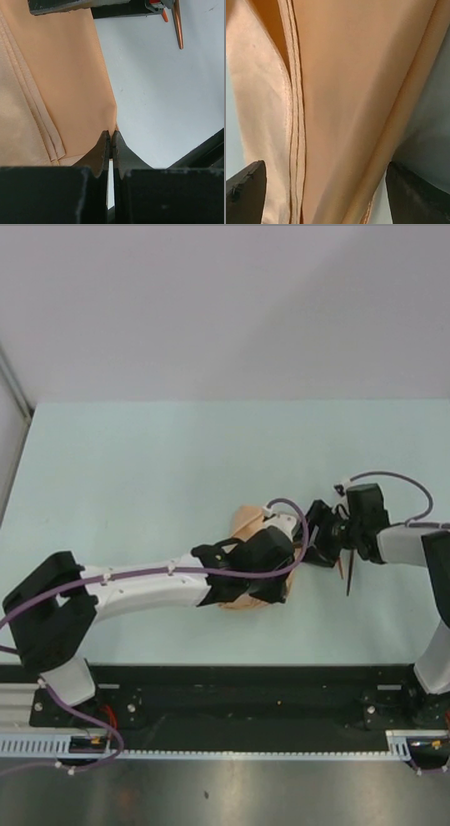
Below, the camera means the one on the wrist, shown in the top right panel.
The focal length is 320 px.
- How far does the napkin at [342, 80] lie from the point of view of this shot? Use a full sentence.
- From the viewpoint of this photo, the napkin at [342, 80] is 15.0 centimeters away.
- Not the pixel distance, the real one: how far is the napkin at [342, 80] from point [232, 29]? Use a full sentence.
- The segment joining the napkin at [342, 80] and point [232, 29] has a length of 8.8 centimeters.
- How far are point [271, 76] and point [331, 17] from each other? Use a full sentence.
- The distance of point [271, 76] from point [331, 17] is about 6.9 centimeters.
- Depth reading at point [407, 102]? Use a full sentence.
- From where the picture was taken, point [407, 102] is about 11.8 centimeters away.
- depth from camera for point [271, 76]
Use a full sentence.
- Point [271, 76] appears at a camera distance of 19.6 centimeters.
